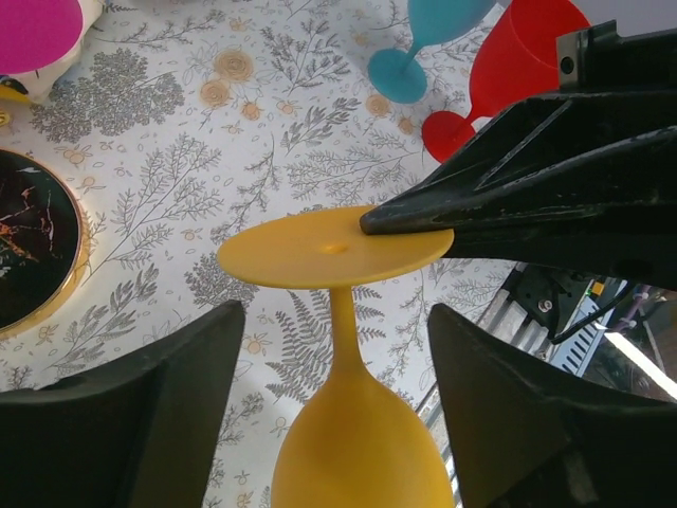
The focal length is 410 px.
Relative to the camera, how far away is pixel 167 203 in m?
0.368

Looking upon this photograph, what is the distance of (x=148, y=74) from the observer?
39.5 centimetres

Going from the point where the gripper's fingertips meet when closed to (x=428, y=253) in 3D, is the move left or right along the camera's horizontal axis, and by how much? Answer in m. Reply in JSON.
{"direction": "right", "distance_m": 0.028}

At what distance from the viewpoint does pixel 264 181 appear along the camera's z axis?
0.400 m

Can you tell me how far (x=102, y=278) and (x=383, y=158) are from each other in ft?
0.969

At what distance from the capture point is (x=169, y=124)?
0.388 m

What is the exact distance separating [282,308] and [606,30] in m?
0.301

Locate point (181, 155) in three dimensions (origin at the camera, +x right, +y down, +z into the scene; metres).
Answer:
(-0.149, -0.098, 0.383)

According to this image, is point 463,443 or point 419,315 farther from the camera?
point 419,315

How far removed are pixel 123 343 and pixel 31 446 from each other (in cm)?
31.0

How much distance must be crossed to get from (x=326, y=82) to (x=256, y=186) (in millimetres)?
153

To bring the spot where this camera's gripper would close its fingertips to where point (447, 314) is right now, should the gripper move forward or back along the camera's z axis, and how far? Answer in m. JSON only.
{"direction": "back", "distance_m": 0.019}

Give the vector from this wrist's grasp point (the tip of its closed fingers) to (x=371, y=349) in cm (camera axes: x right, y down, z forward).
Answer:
(3.3, 6.6, 23.6)

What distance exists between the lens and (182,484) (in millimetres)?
96

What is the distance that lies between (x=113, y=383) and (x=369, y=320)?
0.328m

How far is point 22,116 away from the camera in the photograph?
0.352m

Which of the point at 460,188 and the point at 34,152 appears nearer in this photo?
the point at 460,188

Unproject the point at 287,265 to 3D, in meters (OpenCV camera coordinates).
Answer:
(-0.015, 0.002, 0.117)

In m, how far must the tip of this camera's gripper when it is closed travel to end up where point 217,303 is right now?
0.233

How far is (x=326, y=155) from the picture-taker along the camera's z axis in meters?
0.428

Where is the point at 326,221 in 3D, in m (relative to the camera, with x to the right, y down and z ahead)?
(-0.005, -0.014, 0.153)

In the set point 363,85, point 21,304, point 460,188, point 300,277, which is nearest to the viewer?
point 300,277

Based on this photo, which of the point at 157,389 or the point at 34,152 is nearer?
the point at 157,389

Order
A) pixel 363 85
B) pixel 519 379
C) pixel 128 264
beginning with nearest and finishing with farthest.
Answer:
pixel 519 379
pixel 128 264
pixel 363 85

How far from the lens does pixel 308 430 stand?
150 millimetres

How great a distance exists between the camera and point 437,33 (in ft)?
1.272

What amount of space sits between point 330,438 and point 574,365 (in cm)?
40.1
